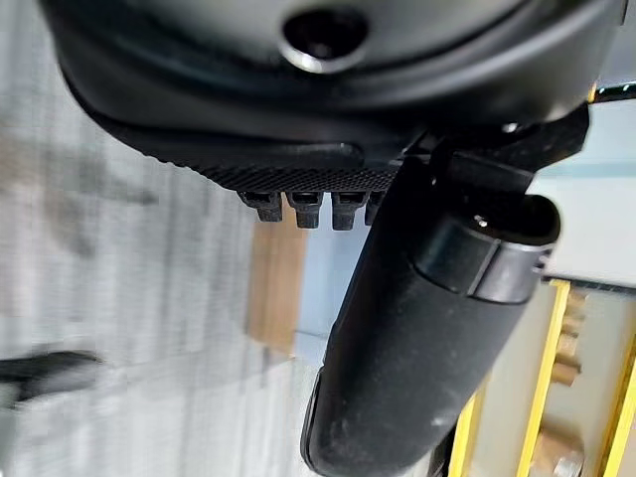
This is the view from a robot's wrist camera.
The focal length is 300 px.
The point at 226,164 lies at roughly 6.7 centimeters from the camera.
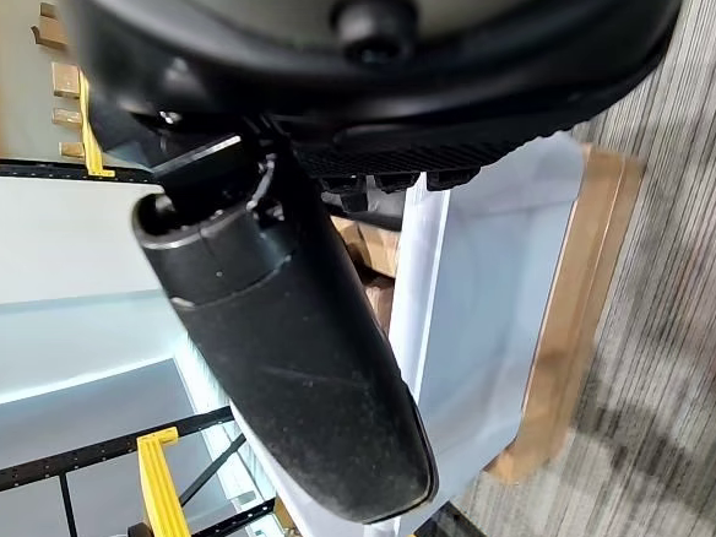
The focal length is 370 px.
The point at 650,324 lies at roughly 53.8 centimeters from the camera.
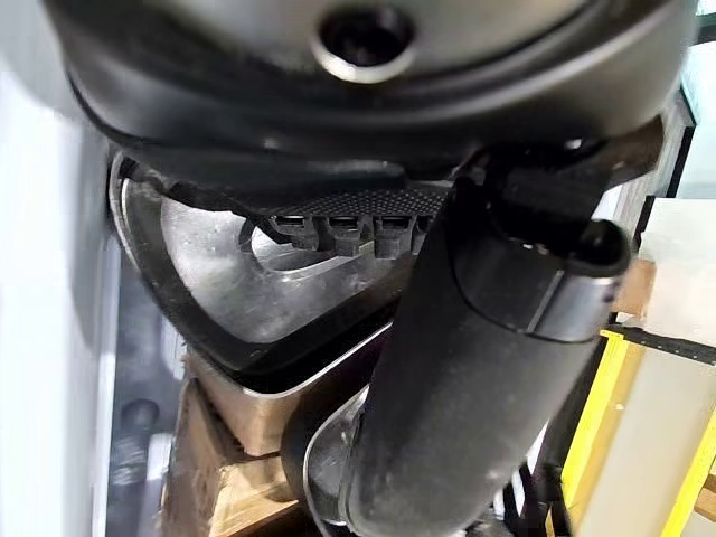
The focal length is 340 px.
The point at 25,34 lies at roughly 6.9 centimeters from the camera.
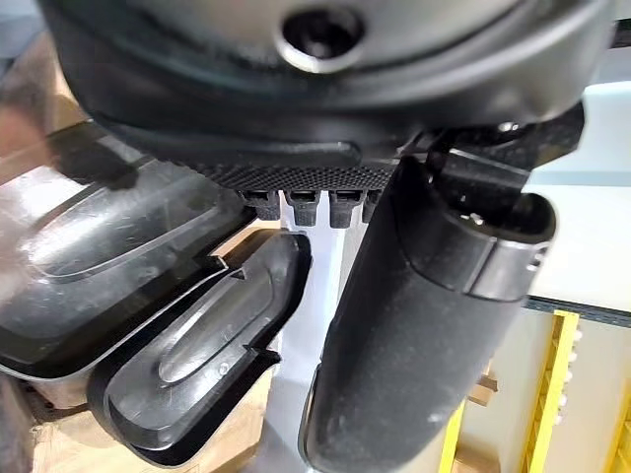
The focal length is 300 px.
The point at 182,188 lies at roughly 24.8 centimeters from the camera.
